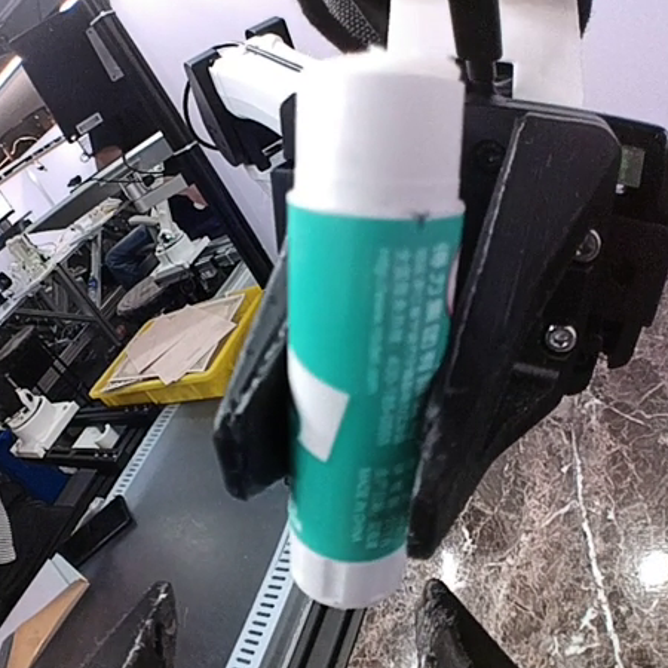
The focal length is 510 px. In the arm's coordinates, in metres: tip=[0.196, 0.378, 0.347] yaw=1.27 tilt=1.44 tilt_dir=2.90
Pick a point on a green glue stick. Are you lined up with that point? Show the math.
Green glue stick: at (376, 208)
Spot straight below the gripper: below the image
Error right in the image ≈ 0.043 m
Error up in the image ≈ -0.002 m
Image right, in the arm's axes = (cos(yaw), sin(yaw)) = (cos(1.27), sin(1.27)) = (0.296, 0.955)
Image up, in the arm's axes = (-sin(yaw), cos(yaw)) = (-0.955, 0.296)
Move = error right × image right + error up × image up = 0.043 × (0.296, 0.955) + (-0.002) × (-0.955, 0.296) = (0.015, 0.040) m
Goal = tip + move = (0.196, 0.378) + (0.015, 0.040) = (0.211, 0.418) m
Length of the move = √(0.015² + 0.040²) = 0.043 m
Lined up (within 0.02 m)? 0.043 ≥ 0.02, so no
